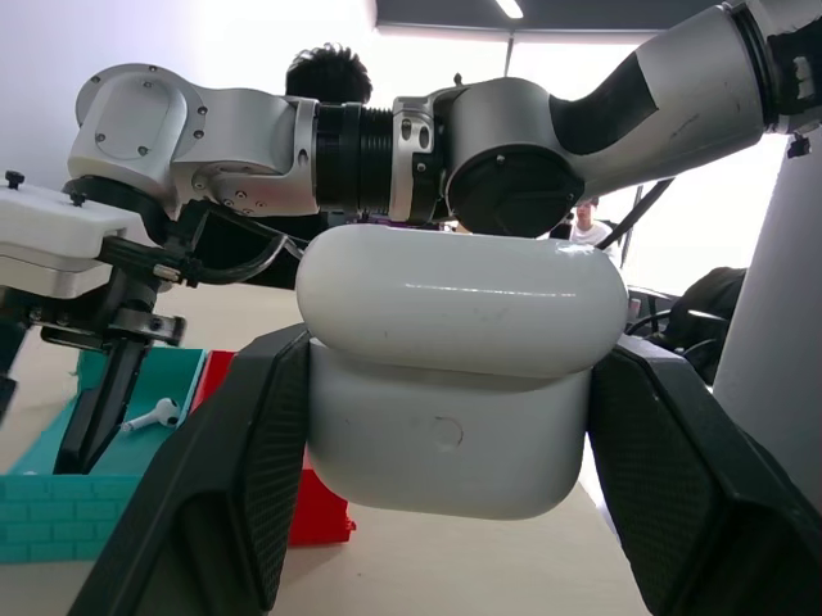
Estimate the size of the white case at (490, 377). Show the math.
Actual size ≈ 4.7 cm
Endpoints: (311, 362), (589, 386)
Size in pixels = √((589 − 311)² + (386 − 362)²) = 279 px
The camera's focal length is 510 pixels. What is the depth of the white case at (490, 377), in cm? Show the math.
Distance from the camera = focal length × actual size ÷ size in pixels = 510 × 4.7 ÷ 279 = 8.6 cm
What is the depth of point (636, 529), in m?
0.073
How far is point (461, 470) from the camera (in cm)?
8.5
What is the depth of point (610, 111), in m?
0.238
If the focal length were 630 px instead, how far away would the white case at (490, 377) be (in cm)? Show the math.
Distance from the camera = focal length × actual size ÷ size in pixels = 630 × 4.7 ÷ 279 = 10.6 cm
